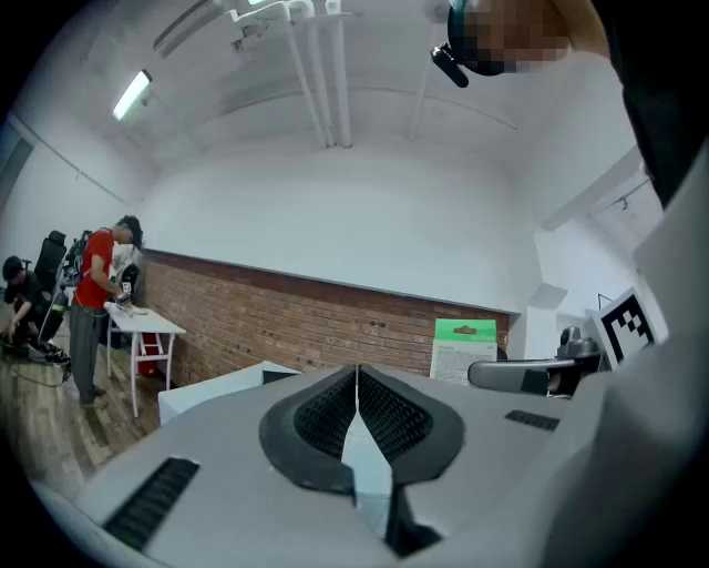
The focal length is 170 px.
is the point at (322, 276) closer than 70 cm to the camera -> No
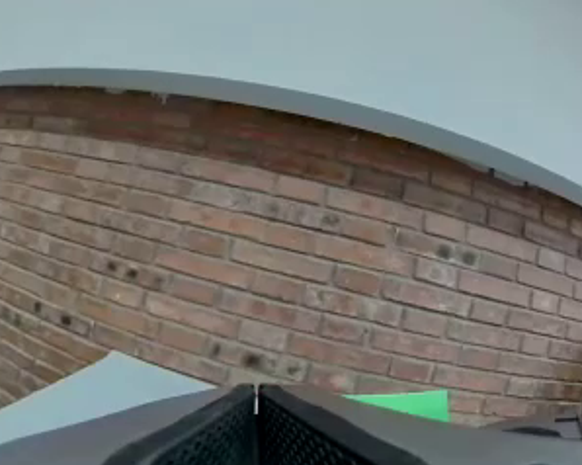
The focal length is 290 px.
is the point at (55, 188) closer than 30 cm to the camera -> No
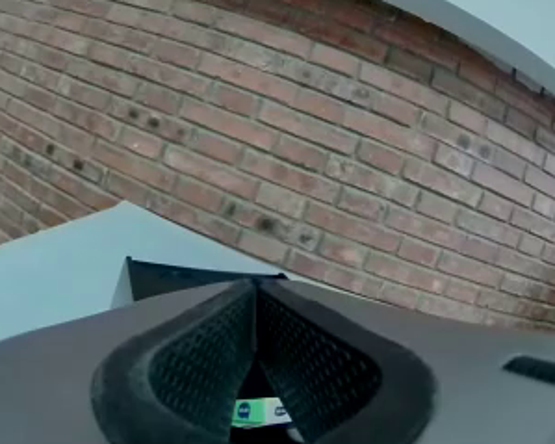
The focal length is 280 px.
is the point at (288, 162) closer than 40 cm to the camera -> No
